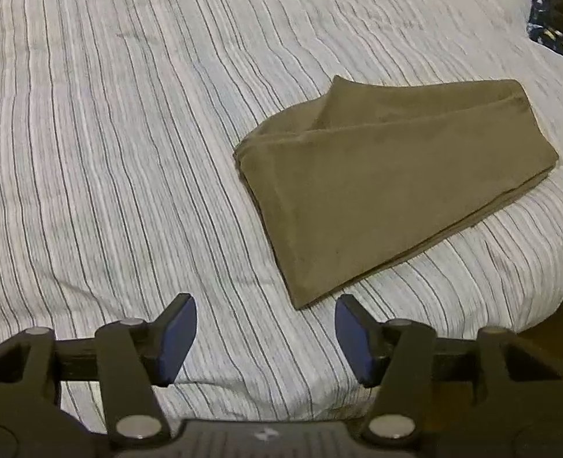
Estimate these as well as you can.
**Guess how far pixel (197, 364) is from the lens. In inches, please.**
14 in

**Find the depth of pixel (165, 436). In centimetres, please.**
6 cm

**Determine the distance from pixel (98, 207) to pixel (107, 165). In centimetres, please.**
5 cm

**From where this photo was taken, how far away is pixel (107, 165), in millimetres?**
419 mm

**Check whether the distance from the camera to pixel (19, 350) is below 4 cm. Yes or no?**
No

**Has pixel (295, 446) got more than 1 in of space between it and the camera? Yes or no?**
Yes

